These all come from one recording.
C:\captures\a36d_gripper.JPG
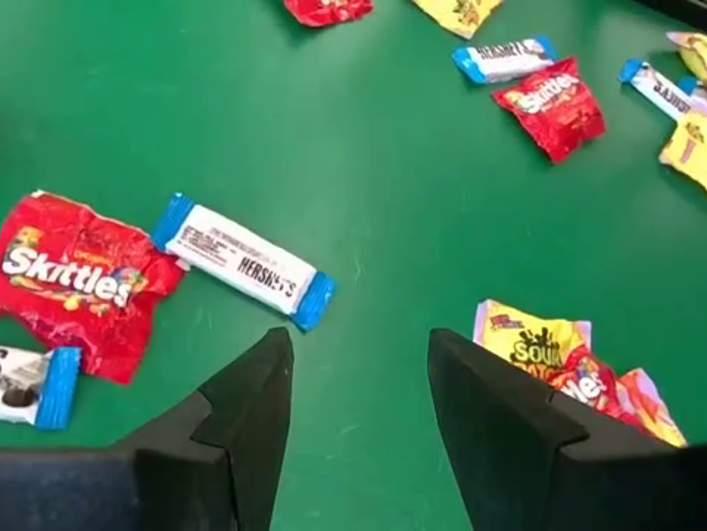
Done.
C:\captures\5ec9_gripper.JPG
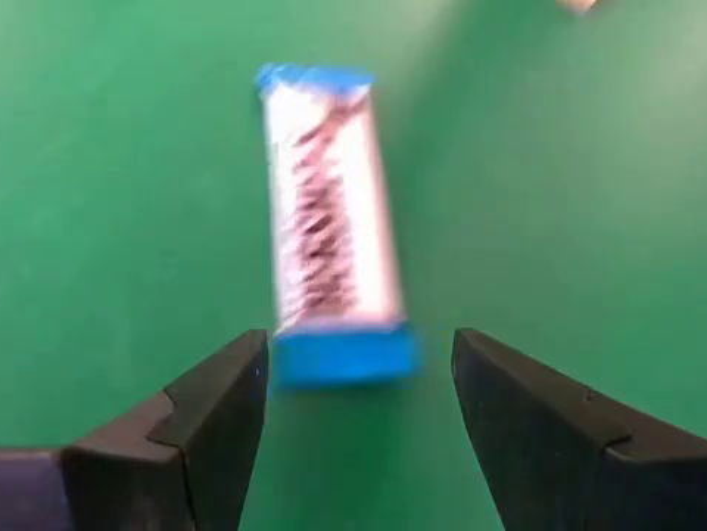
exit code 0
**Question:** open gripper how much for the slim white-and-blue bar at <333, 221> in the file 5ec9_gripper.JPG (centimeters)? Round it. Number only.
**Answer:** 3

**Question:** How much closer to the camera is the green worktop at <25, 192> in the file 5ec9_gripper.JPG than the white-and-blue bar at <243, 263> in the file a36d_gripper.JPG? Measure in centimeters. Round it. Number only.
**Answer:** 12

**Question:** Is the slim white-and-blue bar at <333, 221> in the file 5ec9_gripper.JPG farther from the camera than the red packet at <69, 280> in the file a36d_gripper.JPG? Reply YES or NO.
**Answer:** NO.

